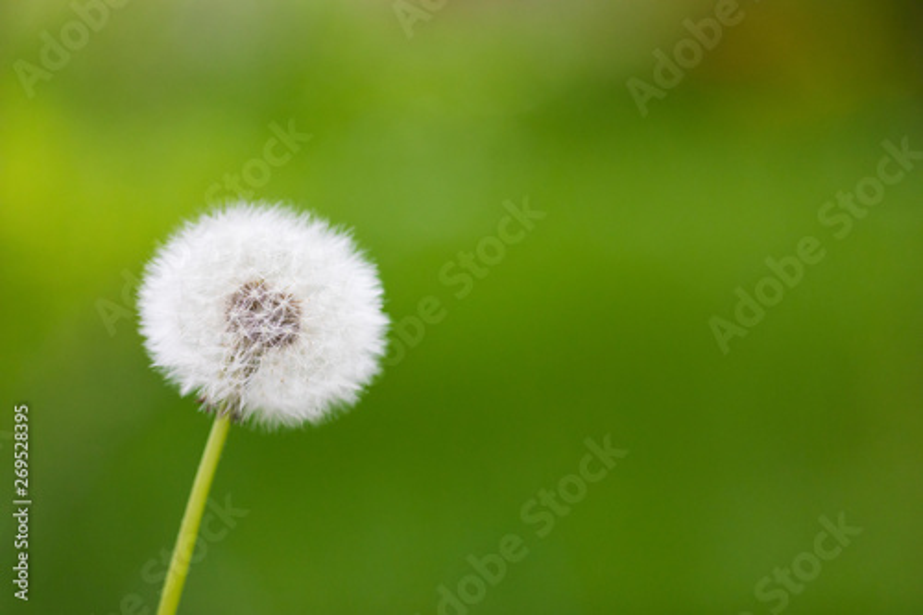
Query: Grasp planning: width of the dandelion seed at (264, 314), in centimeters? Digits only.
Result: 4.6
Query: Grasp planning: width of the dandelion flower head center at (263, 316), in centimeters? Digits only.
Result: 1.4
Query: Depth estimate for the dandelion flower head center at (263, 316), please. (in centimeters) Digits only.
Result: 23.0
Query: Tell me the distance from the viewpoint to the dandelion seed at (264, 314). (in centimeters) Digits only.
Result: 23.1
